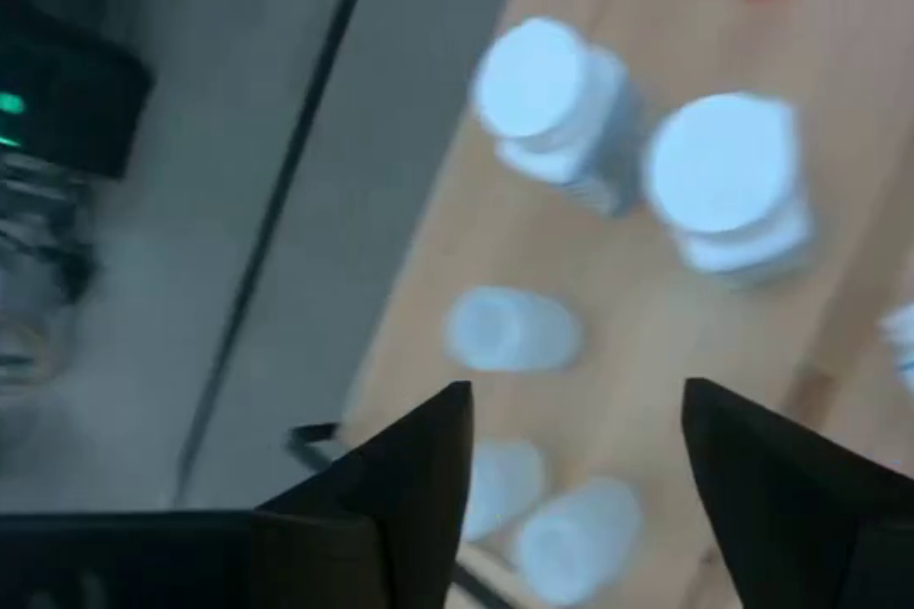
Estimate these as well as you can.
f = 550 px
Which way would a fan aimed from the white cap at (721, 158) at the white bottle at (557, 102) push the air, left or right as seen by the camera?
Left
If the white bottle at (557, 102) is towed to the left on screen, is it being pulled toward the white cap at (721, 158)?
No
